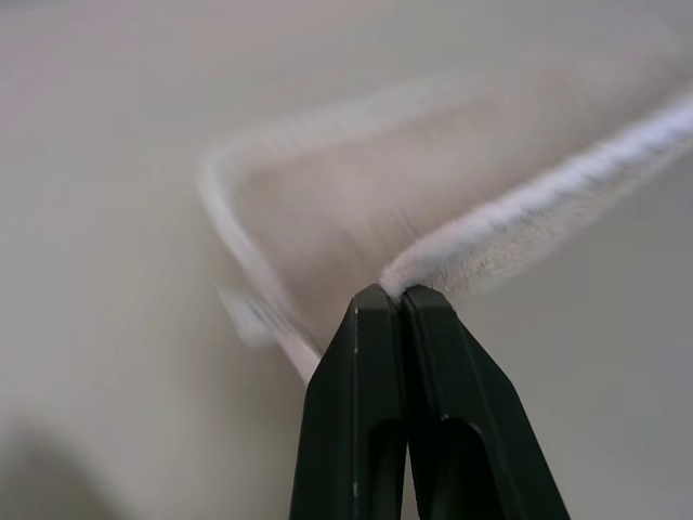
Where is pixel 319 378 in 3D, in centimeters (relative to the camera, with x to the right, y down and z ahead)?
(-0.4, 1.8, 6.7)

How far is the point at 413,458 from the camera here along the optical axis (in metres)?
0.069

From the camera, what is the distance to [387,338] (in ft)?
0.231

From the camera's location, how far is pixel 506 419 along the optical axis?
60mm

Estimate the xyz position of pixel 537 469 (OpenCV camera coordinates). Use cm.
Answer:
(2.5, 2.8, 5.7)

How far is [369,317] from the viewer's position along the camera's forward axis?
7.5 cm

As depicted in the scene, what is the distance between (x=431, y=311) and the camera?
0.076 metres

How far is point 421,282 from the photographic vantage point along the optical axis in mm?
93

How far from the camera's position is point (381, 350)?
68mm

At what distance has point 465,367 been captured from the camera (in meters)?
0.065

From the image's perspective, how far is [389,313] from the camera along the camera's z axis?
7.6 cm

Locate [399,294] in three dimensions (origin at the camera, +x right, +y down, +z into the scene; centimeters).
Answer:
(1.0, 0.7, 8.8)
